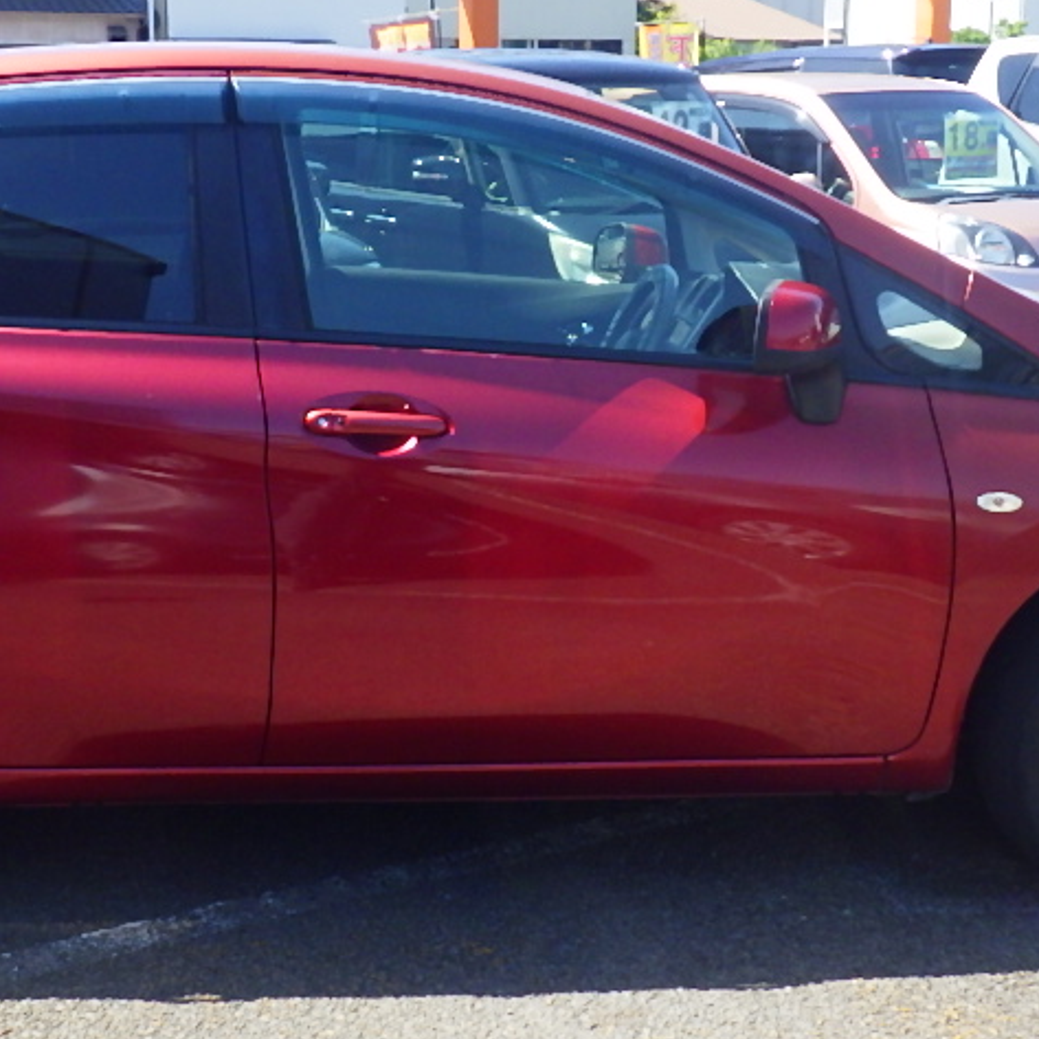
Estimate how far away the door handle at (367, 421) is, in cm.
294.4
